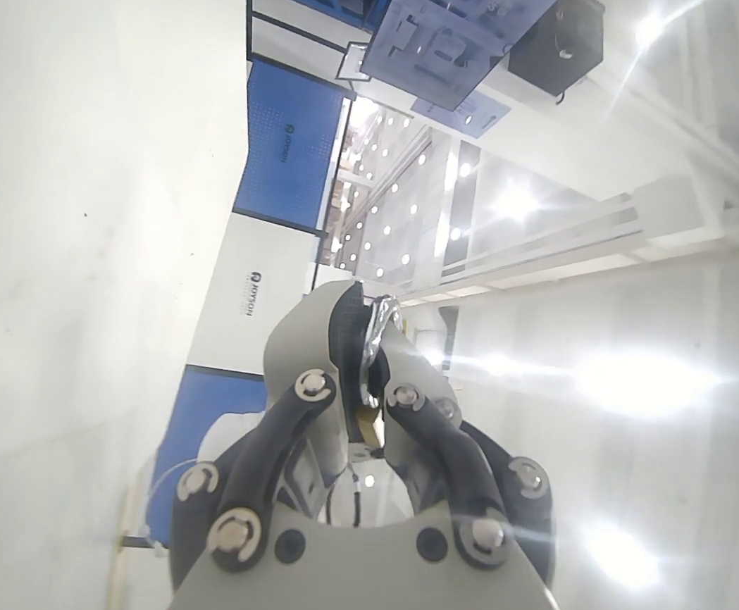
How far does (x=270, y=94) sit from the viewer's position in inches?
117.61

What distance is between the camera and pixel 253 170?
295.0 centimetres

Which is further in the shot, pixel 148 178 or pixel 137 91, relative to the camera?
pixel 148 178

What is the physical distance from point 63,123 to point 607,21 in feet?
14.136

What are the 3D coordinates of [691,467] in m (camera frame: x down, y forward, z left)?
(1.779, 3.384, -3.537)

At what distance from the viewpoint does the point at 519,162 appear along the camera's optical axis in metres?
3.612

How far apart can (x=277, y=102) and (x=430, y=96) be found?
4.571 feet

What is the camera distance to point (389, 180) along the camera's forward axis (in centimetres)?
627.4

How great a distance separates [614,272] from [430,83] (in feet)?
11.215

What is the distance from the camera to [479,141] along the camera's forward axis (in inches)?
135.34

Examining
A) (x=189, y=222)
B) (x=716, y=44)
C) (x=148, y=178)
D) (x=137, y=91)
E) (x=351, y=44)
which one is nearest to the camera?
(x=137, y=91)

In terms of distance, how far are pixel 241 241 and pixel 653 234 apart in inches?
164.14

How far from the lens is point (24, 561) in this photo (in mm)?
182

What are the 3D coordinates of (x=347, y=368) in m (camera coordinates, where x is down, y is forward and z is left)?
(0.021, 0.114, 0.007)

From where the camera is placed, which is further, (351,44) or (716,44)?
(716,44)

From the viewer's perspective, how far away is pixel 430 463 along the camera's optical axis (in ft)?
0.256

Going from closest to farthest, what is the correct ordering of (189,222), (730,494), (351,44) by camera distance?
(189,222) < (351,44) < (730,494)

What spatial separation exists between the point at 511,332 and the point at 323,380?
5.031 m

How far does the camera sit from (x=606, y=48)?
2.830 meters

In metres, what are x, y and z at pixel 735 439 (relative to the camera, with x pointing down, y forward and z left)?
(1.430, 3.219, -3.896)

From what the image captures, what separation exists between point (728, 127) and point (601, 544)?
4.683 meters

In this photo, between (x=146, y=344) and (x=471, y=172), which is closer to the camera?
(x=146, y=344)

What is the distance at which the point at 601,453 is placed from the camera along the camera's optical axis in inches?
153.72
